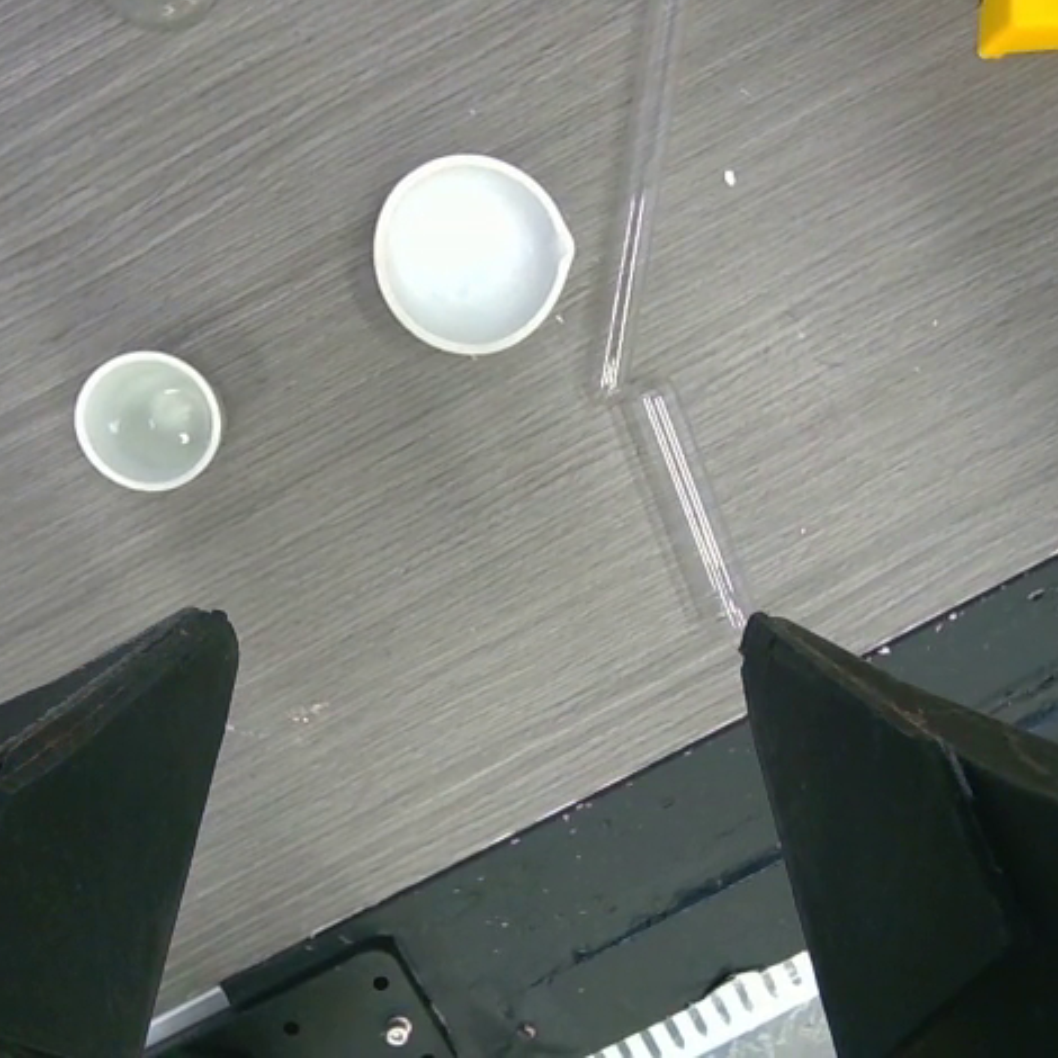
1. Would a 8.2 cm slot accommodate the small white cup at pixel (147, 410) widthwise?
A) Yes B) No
A
